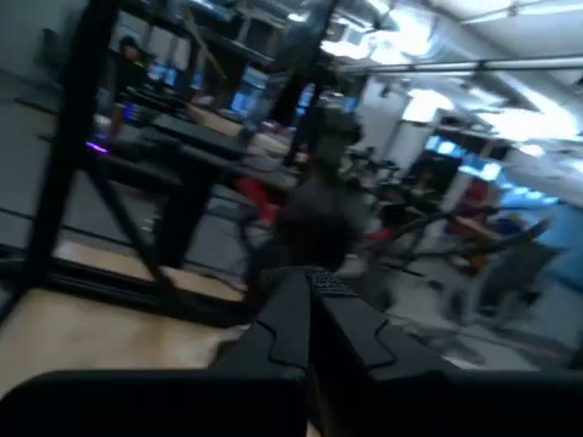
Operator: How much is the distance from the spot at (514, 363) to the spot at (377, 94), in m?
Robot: 3.488
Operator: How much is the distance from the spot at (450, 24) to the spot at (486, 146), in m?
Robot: 1.534
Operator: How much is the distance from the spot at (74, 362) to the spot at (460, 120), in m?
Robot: 5.404
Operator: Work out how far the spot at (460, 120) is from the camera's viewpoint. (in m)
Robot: 5.103
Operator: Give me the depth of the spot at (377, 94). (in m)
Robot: 5.240
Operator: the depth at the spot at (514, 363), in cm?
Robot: 331.1
